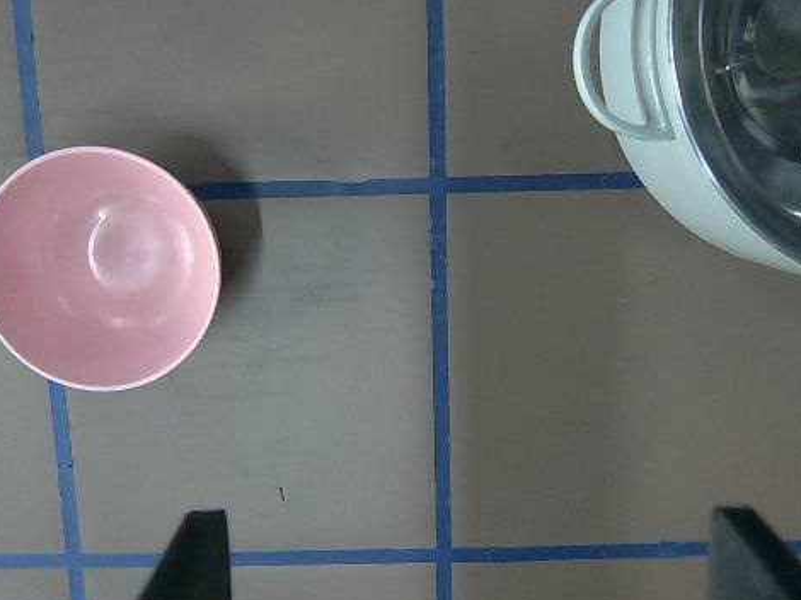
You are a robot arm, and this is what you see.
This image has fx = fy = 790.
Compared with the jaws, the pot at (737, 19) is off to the right.
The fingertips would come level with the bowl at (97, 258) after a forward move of 12.5 inches.
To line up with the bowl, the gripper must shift left.
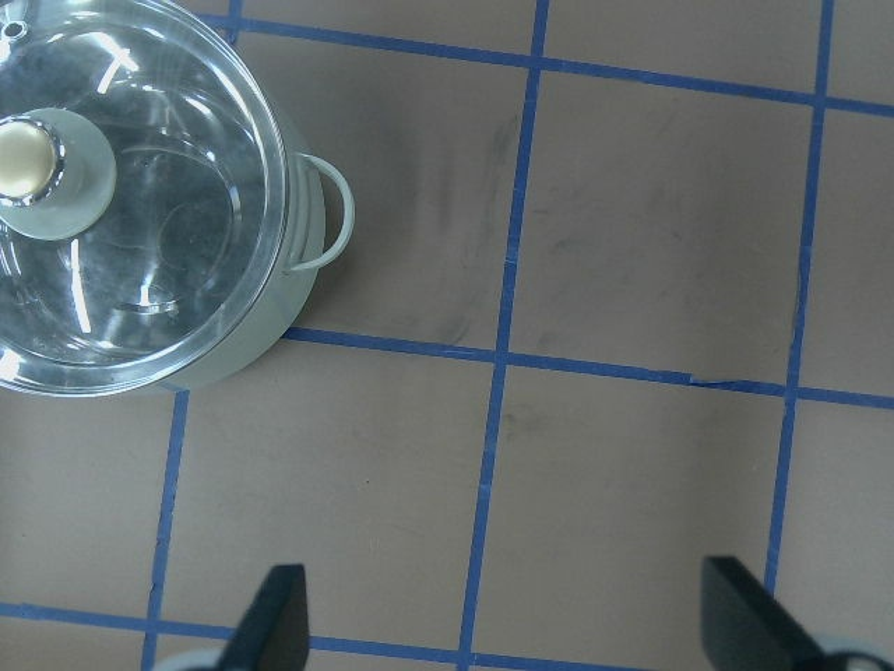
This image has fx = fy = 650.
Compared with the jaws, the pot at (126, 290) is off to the left.
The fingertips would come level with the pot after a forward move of 9.3 inches.
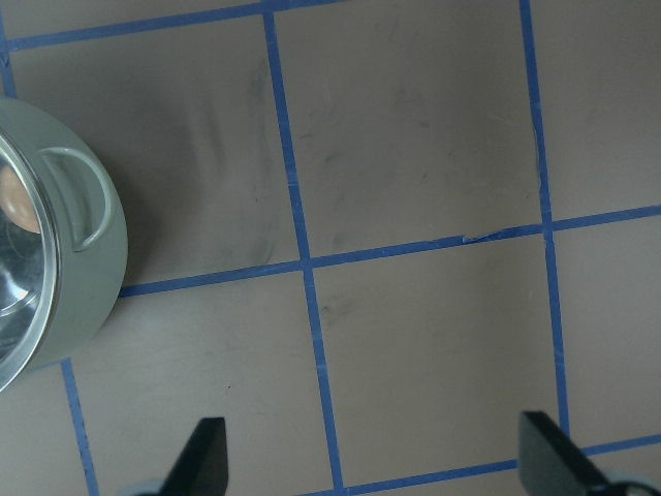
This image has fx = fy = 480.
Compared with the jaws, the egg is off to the left.
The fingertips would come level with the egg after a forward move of 8.4 inches.
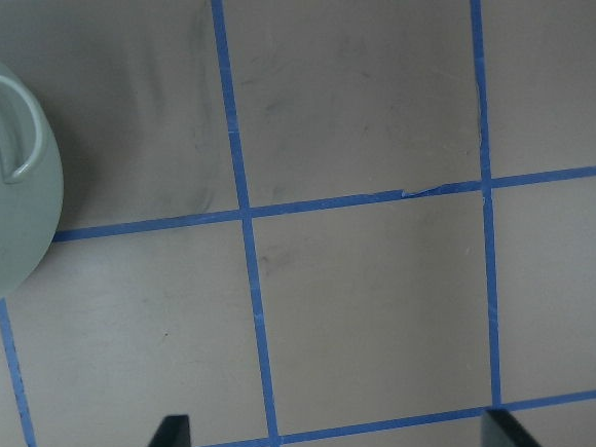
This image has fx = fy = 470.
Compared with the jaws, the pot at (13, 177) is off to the left.
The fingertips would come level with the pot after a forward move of 6.7 inches.
